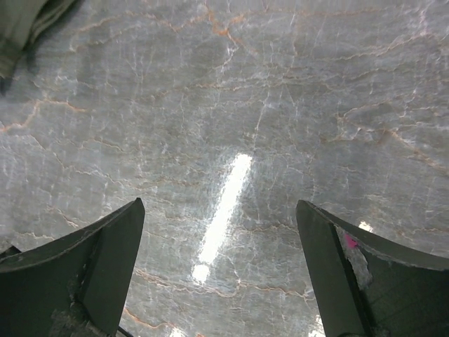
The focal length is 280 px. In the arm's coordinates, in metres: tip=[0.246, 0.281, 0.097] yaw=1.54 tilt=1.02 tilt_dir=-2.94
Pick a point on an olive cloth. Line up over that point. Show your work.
Olive cloth: pixel (24, 17)
Where the gripper would land: (256, 204)
Gap right in the image ≈ -0.248 m
Gap up in the image ≈ 0.205 m
Image right, in the arm's axes = (cos(yaw), sin(yaw)) = (cos(1.54), sin(1.54)) = (0.031, 1.000)
Image up, in the arm's axes = (-sin(yaw), cos(yaw)) = (-1.000, 0.031)
Move = gap right × image right + gap up × image up = -0.248 × (0.031, 1.000) + 0.205 × (-1.000, 0.031) = (-0.213, -0.242) m
Goal = tip + move = (0.246, 0.281) + (-0.213, -0.242) = (0.033, 0.039) m
Distance to move = √((-0.213)² + (-0.242)²) = 0.322 m
Lined up to begin with (within 0.02 m)? 0.322 ≥ 0.02, so no
